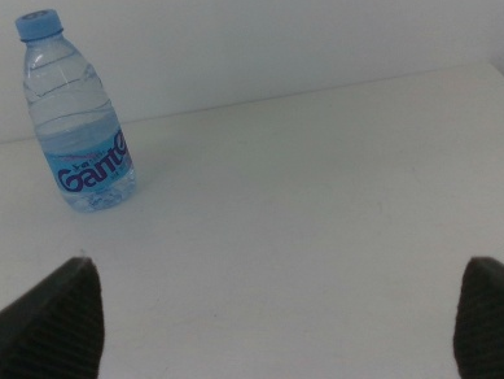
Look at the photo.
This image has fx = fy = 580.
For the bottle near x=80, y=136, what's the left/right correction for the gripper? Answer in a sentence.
Taken left-right from the claw, the bottle near x=80, y=136 is located 141 millimetres to the left.

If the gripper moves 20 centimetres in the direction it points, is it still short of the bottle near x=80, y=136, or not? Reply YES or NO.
YES

